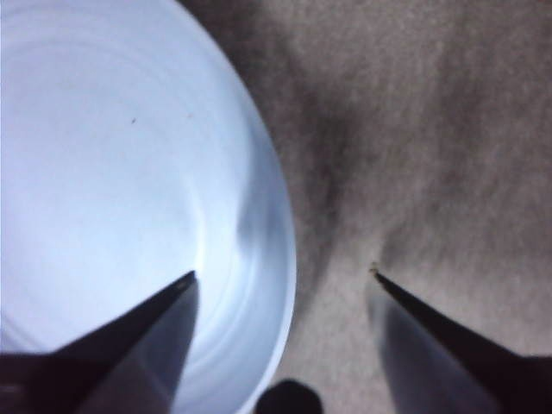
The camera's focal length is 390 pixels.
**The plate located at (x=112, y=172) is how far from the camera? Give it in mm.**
157 millimetres.

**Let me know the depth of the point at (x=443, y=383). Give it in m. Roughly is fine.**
0.08 metres.

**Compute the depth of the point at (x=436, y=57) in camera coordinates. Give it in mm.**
122 millimetres.

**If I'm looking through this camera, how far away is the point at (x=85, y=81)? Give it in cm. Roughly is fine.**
15 centimetres.

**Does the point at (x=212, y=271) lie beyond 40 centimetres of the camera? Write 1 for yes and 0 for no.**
0

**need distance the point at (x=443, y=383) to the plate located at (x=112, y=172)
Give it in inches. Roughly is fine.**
5 inches.

